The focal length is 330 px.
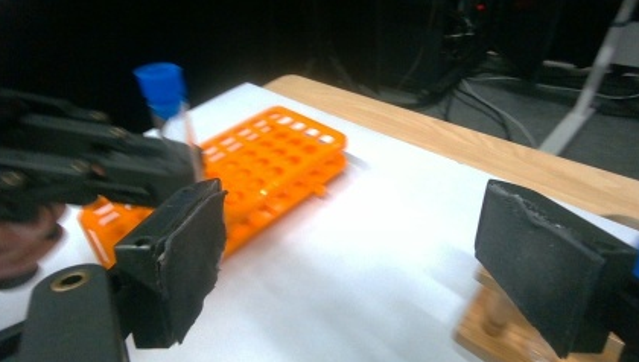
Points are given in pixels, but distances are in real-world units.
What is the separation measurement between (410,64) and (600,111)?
2.794 ft

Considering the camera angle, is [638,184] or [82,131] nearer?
[82,131]

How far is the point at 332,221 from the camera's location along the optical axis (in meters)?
0.322

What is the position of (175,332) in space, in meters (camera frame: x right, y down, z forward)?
(-0.028, 0.030, 0.064)

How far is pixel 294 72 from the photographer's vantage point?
1586 mm

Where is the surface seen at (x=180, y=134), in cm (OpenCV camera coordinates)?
(-6.3, -2.1, 14.9)

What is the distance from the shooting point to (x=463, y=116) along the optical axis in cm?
157.4

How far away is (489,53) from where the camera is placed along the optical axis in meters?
1.941

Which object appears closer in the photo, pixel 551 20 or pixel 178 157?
pixel 178 157

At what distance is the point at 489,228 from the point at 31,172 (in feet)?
0.542

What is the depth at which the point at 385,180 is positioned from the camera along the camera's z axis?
1.175 feet

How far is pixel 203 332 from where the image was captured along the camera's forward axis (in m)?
0.252

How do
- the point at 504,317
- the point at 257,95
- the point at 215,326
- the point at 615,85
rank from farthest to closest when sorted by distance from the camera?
the point at 615,85
the point at 257,95
the point at 215,326
the point at 504,317

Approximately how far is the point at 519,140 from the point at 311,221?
1.375 meters

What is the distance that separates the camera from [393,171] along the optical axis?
36.6 cm

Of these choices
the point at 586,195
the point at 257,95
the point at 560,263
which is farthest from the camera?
the point at 257,95

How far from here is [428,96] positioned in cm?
167.5

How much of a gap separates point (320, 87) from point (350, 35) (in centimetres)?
103.2

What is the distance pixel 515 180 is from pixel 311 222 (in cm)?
23.0

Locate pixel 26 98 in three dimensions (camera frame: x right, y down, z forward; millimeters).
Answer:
(-156, -44, 173)

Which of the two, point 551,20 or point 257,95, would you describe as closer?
point 257,95

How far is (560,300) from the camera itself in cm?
6.6
